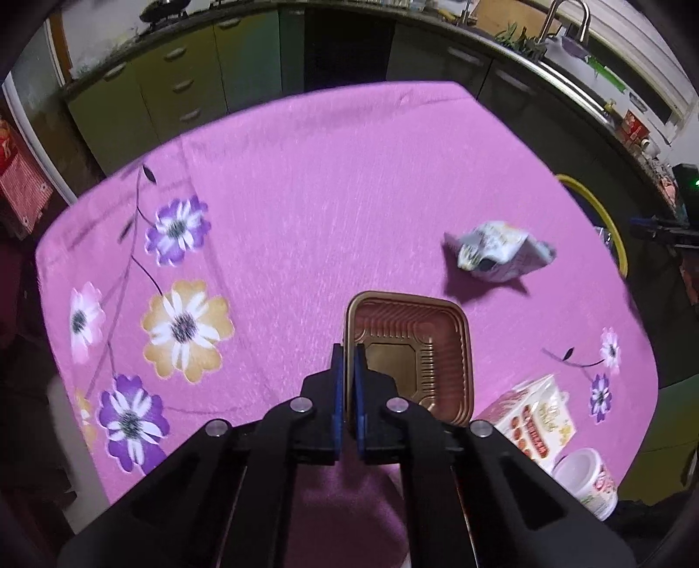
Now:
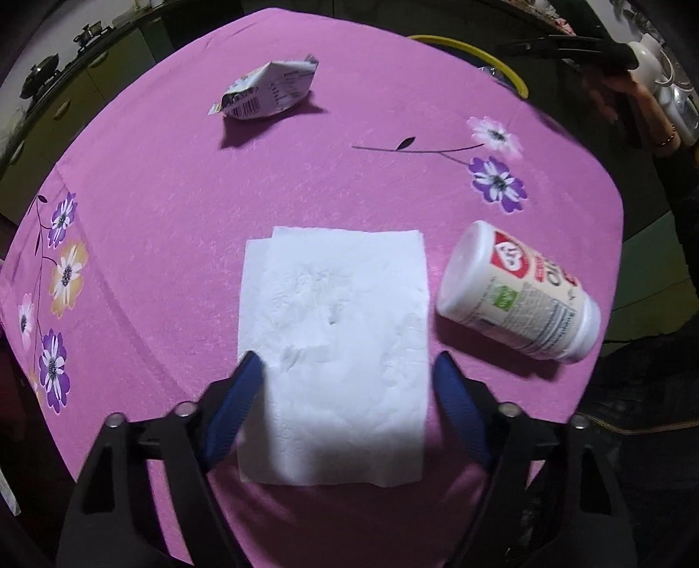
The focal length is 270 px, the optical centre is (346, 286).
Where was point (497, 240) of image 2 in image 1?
[599, 471]
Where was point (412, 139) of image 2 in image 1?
[572, 349]
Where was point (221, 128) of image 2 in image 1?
[441, 261]
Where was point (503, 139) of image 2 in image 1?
[614, 354]
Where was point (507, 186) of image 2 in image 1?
[603, 400]
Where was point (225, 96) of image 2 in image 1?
[487, 259]
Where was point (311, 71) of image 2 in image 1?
[546, 263]
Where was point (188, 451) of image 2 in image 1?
on the gripper
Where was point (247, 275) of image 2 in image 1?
hidden
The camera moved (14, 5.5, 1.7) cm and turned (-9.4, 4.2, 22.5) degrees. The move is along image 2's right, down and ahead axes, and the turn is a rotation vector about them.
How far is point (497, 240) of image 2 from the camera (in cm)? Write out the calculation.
In image 1: (599, 471)
Lens distortion: too large to triangulate
Estimated depth: about 9.3 cm
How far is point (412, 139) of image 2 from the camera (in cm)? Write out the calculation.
In image 1: (572, 349)
Lens distortion: too large to triangulate
Estimated depth: about 16.6 cm
